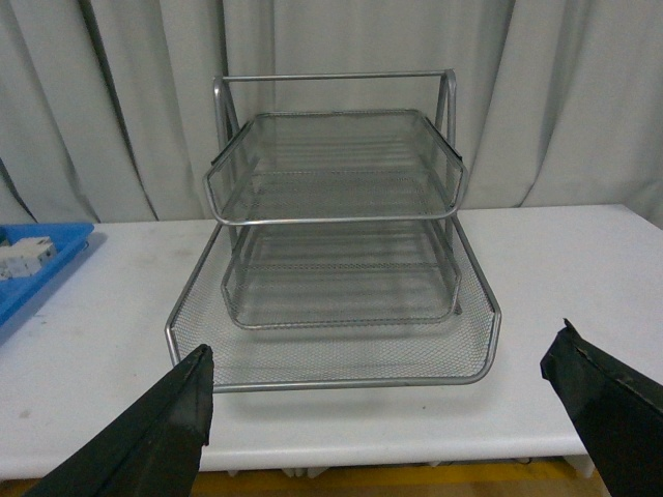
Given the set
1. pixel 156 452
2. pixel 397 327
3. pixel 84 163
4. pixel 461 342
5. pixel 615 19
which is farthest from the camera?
pixel 84 163

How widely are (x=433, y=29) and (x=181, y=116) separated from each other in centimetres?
39.5

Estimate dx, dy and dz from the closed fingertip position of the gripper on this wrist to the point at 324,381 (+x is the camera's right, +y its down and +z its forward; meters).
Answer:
(-0.013, 0.073, 0.206)

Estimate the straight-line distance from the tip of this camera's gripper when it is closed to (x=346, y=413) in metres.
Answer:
0.32

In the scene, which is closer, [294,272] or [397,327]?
[397,327]

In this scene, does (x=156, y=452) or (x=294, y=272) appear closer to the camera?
(x=156, y=452)

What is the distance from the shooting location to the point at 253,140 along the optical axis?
626 mm

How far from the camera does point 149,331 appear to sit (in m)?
0.51

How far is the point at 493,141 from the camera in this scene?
67.4 cm

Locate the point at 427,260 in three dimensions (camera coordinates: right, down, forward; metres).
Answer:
(0.142, 0.010, 0.615)

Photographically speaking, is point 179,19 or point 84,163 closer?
point 179,19

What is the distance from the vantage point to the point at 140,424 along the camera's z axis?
72mm

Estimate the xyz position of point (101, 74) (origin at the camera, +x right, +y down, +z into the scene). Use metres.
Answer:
(-0.348, -0.271, 0.615)

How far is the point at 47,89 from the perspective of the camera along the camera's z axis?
0.61m

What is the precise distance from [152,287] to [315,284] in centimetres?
23.3

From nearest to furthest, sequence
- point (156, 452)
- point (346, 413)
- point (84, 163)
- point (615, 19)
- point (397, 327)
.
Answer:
point (156, 452)
point (346, 413)
point (397, 327)
point (615, 19)
point (84, 163)

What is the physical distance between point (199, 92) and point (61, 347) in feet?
1.29

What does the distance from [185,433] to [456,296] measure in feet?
1.21

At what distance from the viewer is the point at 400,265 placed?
1.977ft

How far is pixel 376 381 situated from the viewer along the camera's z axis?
30.5 centimetres

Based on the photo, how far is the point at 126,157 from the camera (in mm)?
683

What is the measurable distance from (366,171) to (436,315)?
0.30 m

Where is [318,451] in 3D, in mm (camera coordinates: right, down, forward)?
(-12, 175, 361)

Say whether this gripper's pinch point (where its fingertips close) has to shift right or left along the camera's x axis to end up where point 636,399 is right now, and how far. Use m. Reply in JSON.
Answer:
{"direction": "right", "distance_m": 0.047}

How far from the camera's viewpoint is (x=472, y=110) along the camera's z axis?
2.141ft

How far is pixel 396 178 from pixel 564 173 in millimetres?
293

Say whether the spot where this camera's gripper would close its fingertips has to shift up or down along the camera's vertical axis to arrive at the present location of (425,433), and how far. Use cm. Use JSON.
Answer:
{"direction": "down", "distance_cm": 14.0}
